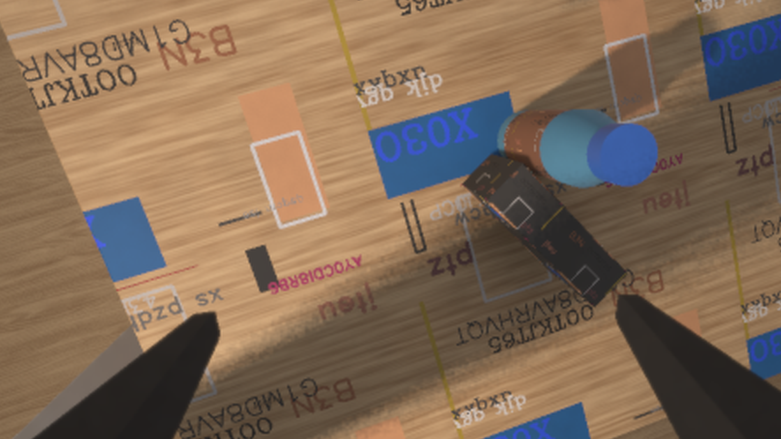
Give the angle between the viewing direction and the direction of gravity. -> 14°
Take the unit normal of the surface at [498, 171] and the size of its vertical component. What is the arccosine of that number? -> 90°
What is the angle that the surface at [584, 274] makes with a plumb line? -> 90°
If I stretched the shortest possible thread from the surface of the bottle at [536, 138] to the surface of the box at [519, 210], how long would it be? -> 0.4 cm
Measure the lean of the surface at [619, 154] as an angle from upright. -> 90°
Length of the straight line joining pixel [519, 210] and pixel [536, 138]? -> 4.6 cm
